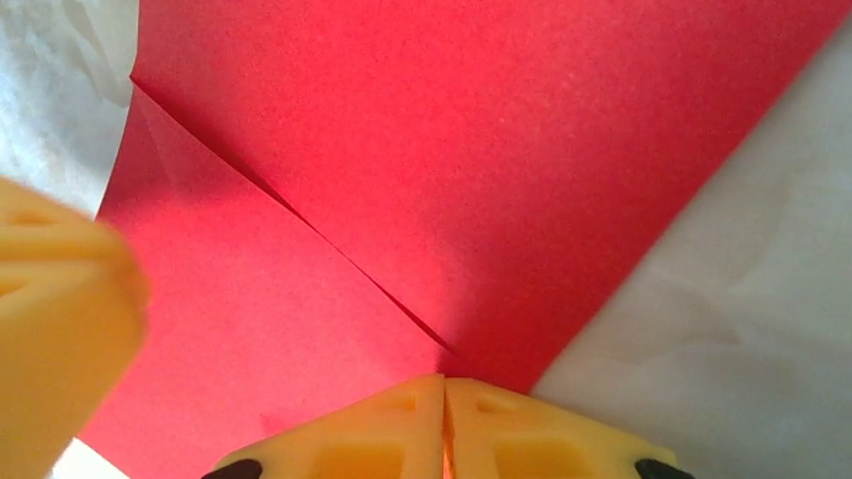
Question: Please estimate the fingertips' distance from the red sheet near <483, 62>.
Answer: 58 millimetres

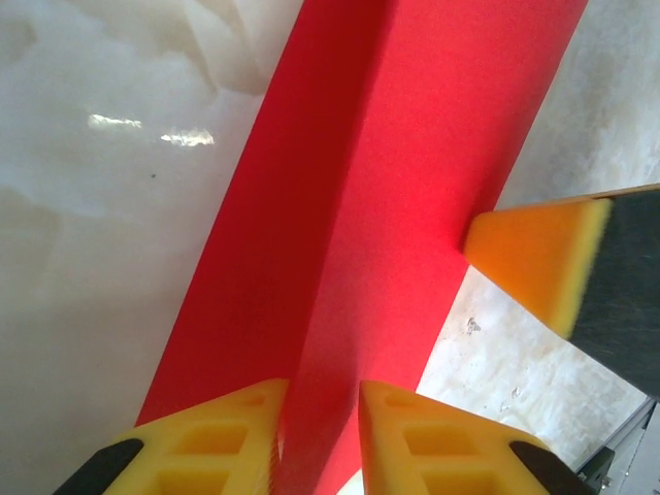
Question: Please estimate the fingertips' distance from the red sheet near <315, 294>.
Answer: 30 millimetres

